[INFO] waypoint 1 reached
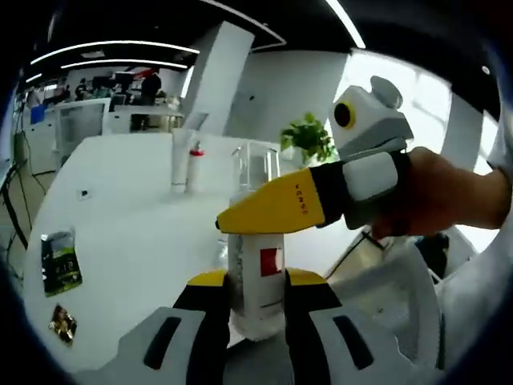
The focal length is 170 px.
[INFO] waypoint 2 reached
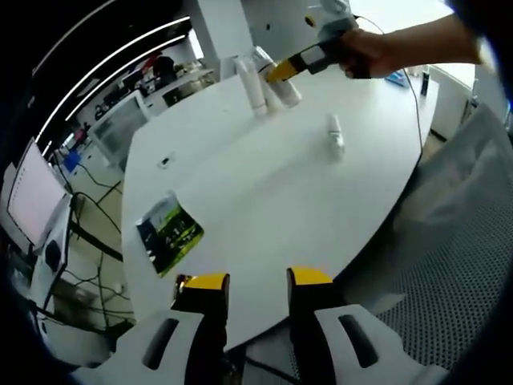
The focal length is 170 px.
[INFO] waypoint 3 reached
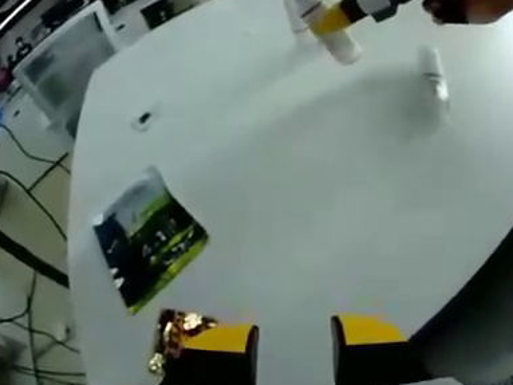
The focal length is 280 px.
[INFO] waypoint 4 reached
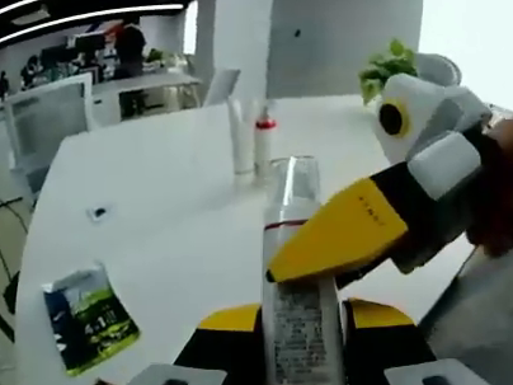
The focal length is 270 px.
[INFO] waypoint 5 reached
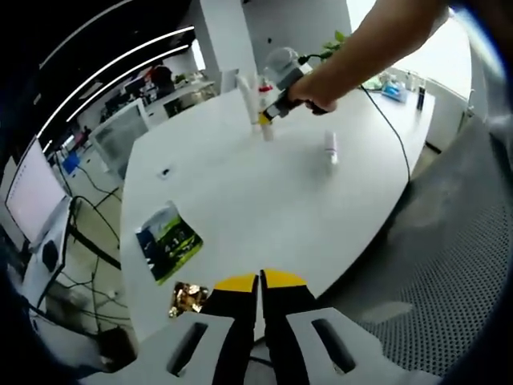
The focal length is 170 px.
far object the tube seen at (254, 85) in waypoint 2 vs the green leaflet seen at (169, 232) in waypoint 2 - the tube
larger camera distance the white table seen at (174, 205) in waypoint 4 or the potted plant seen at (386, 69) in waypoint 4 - the potted plant
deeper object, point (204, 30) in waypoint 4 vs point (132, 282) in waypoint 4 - point (204, 30) in waypoint 4
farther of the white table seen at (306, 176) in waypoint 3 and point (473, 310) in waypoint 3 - the white table seen at (306, 176) in waypoint 3
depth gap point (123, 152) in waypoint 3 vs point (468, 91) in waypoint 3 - 15.1 centimetres
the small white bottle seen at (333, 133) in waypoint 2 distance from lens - 29.4 centimetres
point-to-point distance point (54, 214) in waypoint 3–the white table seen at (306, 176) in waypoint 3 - 229.0 centimetres
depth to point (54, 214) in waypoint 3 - 183.1 centimetres
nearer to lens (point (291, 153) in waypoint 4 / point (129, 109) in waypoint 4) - point (291, 153) in waypoint 4
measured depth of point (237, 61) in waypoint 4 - 278.7 centimetres
